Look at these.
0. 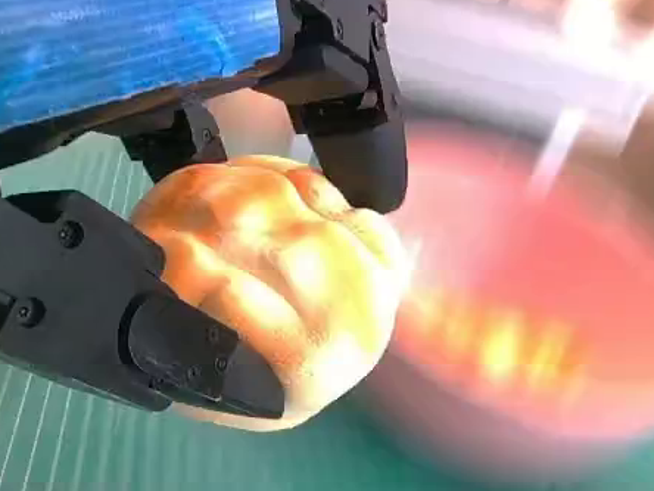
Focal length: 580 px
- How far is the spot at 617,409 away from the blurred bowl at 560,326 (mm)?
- 112mm.
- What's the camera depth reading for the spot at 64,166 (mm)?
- 418mm.
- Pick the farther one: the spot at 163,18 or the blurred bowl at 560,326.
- The blurred bowl at 560,326.
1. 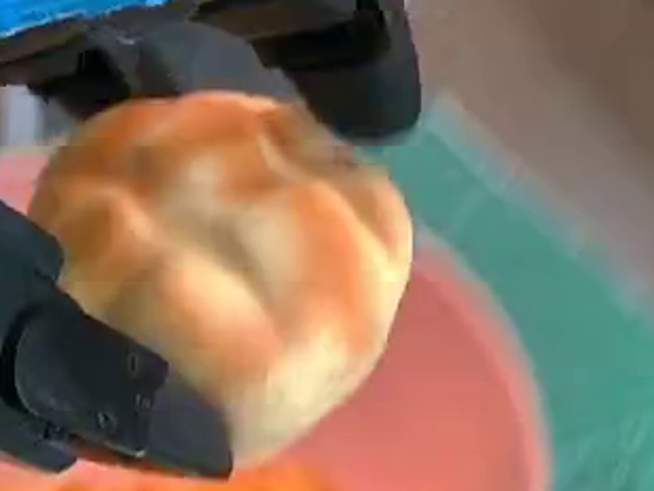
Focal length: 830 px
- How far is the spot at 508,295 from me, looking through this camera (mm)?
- 398mm.
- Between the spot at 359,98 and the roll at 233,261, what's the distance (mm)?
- 43mm.
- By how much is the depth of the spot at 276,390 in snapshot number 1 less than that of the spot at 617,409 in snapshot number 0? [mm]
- 103mm.
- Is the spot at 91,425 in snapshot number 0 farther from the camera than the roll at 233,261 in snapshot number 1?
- Yes.
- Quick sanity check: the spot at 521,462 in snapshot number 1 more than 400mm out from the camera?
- No.
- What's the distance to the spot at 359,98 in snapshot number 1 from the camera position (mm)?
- 157mm.
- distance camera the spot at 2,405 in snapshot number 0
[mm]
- 257mm.
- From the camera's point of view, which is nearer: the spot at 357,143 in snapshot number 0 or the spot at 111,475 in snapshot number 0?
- The spot at 357,143 in snapshot number 0.
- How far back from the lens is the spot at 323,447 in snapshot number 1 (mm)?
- 266mm.
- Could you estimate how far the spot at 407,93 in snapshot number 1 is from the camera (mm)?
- 161mm.
